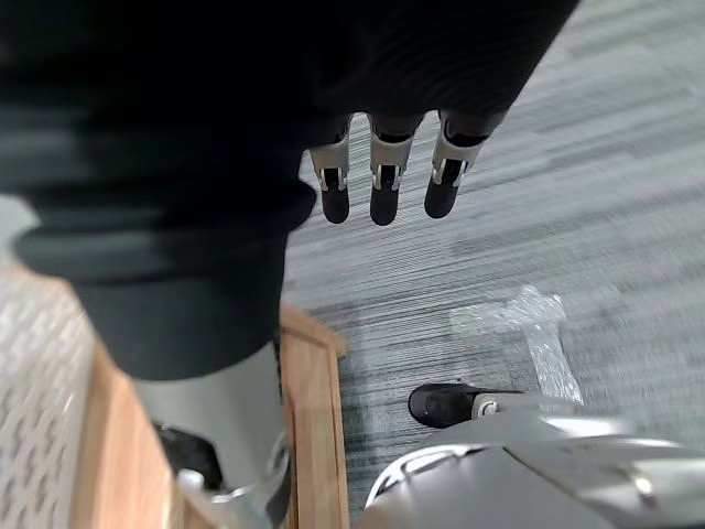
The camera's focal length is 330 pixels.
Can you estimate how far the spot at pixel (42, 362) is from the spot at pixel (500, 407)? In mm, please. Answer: 444 mm
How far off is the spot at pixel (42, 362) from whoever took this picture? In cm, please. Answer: 19.1 cm
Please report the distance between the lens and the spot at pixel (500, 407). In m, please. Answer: 0.411 m
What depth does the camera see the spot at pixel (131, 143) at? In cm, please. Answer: 4.4 cm
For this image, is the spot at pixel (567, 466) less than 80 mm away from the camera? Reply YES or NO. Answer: NO
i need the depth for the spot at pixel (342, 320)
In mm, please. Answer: 672 mm
